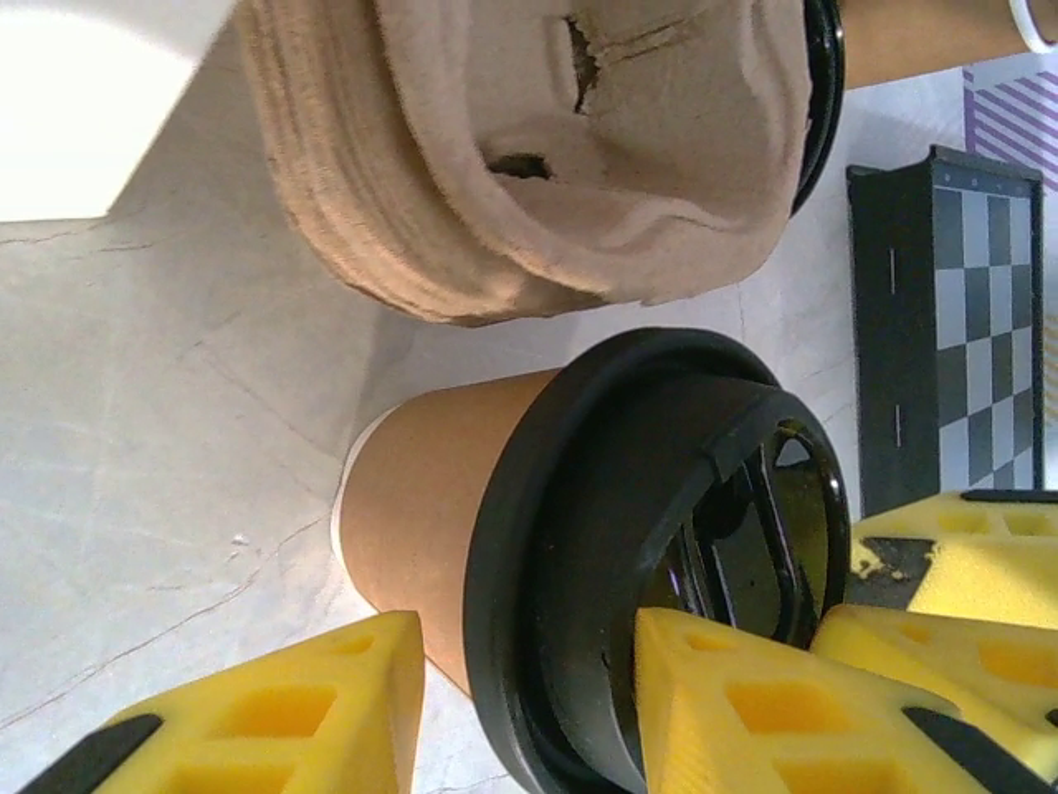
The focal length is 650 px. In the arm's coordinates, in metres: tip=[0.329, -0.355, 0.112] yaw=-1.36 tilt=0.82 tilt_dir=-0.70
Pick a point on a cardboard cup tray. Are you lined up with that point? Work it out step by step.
Cardboard cup tray: at (546, 182)
Where the gripper would land if it went straight down: (525, 644)
Gap right in the image ~ 0.026 m
Gap up in the image ~ 0.078 m
Image right, in the arm's axes = (cos(yaw), sin(yaw)) = (cos(-1.36), sin(-1.36)) = (0.209, -0.978)
Image up, in the arm's axes = (-sin(yaw), cos(yaw)) = (0.978, 0.209)
Move = gap right * image right + gap up * image up = 0.026 * (0.209, -0.978) + 0.078 * (0.978, 0.209) = (0.082, -0.009) m
New position = tip + move = (0.329, -0.355) + (0.082, -0.009) = (0.411, -0.364) m
Distance to move = sqrt(0.082**2 + (-0.009)**2) = 0.082 m
Lined up (within 0.02 m)? 0.082 >= 0.02, so no
